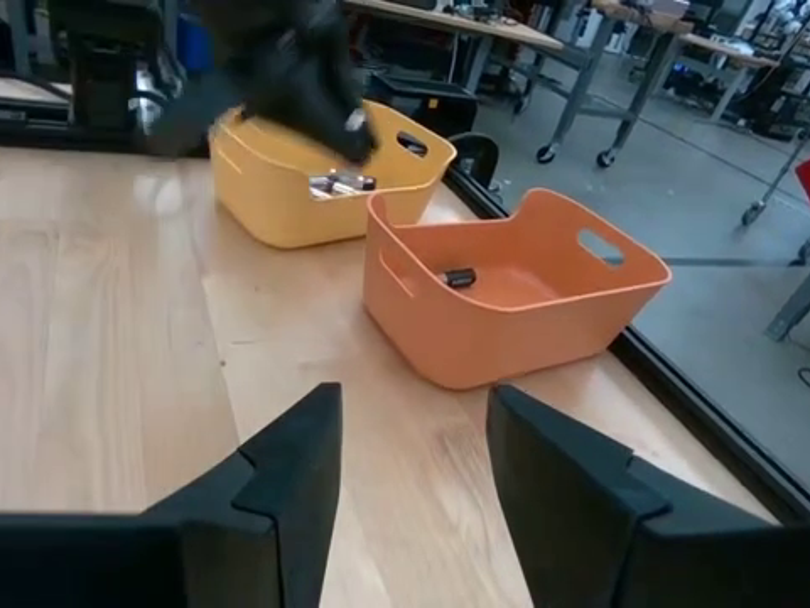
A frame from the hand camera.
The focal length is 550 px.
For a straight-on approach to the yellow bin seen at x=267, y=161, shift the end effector eighty-four millimetres to the left and fifteen millimetres up.
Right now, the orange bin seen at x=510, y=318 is two hundred twenty-two millimetres from the gripper tips.
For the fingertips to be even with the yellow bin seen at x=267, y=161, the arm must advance three hundred sixteen millimetres.
